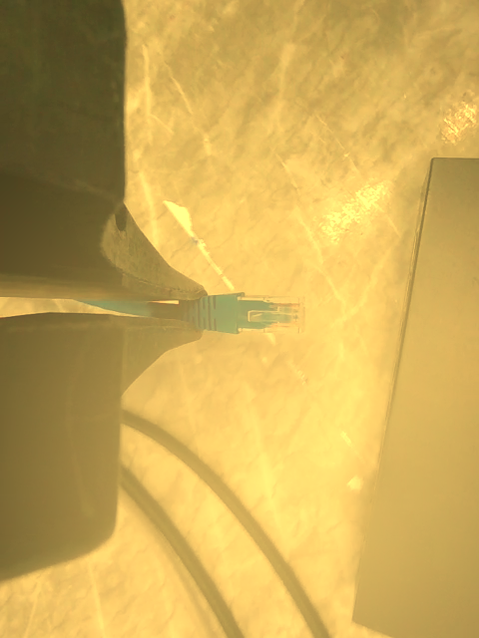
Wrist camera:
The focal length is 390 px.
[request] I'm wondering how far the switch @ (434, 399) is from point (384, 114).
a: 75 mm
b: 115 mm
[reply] b: 115 mm
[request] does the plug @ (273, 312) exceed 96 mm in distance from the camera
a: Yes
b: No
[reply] a: Yes
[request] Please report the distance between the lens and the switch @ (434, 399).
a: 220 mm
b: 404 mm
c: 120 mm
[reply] c: 120 mm
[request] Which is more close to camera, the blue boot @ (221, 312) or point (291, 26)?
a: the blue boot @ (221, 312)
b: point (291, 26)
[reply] a: the blue boot @ (221, 312)
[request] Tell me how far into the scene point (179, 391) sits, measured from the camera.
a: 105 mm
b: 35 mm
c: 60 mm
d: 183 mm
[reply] d: 183 mm
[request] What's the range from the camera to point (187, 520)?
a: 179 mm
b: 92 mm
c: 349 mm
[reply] a: 179 mm
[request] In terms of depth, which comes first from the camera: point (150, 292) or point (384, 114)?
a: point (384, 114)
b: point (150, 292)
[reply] b: point (150, 292)
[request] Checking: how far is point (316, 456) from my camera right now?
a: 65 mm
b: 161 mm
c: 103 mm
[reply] b: 161 mm
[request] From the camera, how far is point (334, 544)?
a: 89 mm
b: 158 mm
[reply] b: 158 mm
